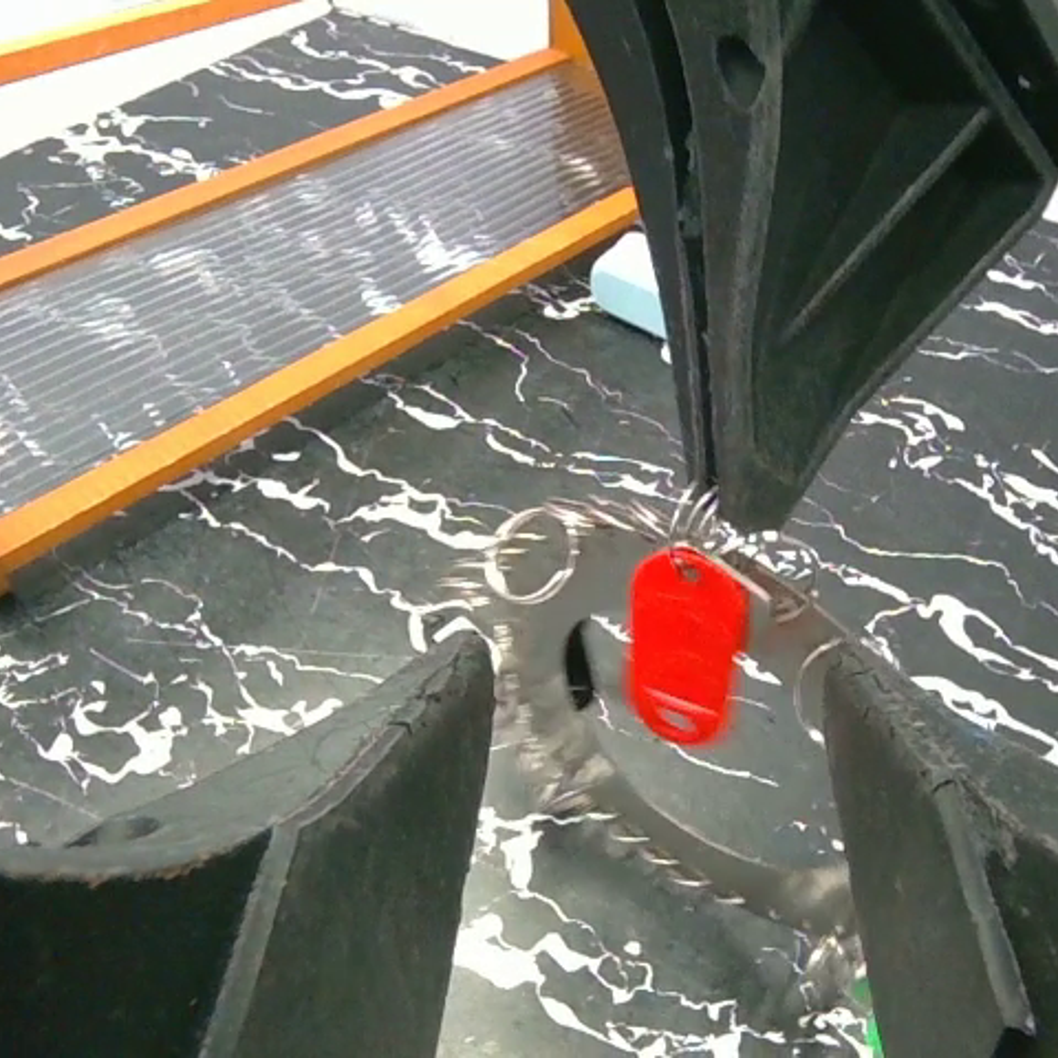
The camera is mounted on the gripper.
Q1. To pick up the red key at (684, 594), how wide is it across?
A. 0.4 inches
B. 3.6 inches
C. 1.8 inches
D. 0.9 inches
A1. D. 0.9 inches

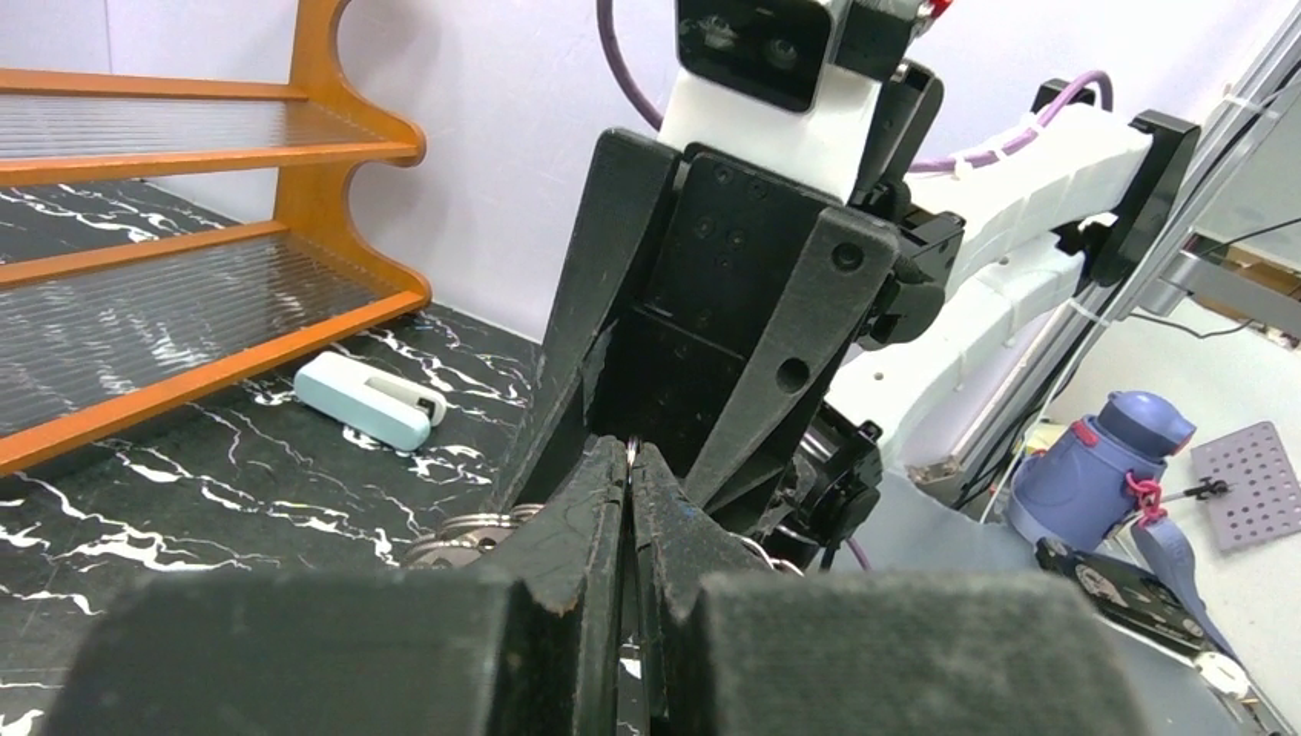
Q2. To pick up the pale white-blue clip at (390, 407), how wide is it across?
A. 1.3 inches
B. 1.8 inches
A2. B. 1.8 inches

